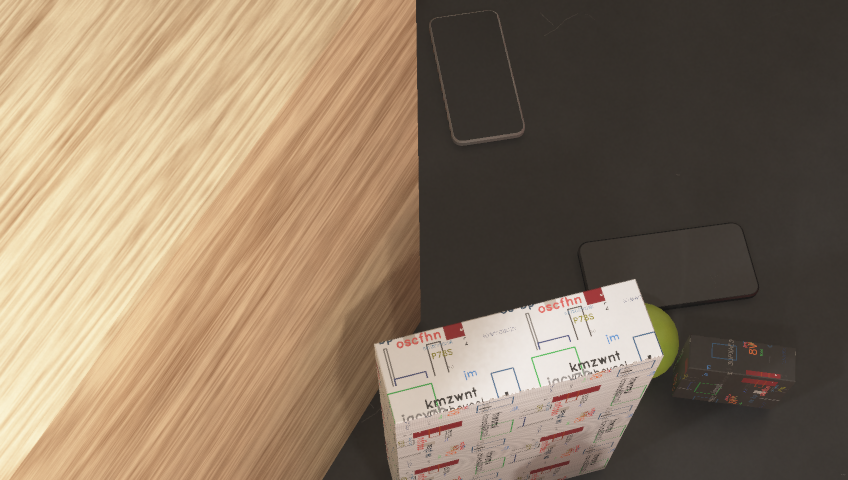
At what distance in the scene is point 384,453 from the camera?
1.044 metres

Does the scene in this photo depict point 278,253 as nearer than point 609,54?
Yes

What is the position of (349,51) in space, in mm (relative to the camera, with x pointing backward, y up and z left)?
(-605, 96, 38)

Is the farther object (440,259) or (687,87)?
(687,87)

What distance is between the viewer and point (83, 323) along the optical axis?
0.513 m

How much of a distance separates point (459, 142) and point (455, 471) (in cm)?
37.9

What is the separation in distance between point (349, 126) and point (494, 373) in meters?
0.205

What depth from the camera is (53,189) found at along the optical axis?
1.775 ft

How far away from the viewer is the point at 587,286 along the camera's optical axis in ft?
3.618

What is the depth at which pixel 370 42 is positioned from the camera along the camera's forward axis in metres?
0.627

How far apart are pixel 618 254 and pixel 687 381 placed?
0.149m

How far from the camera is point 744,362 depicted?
997 millimetres

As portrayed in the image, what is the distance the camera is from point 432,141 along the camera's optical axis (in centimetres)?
117.9

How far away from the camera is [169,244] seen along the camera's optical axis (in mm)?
529

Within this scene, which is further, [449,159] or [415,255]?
[449,159]

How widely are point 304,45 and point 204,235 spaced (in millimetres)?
105

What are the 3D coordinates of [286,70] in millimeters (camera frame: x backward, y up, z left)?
(-568, 81, 66)

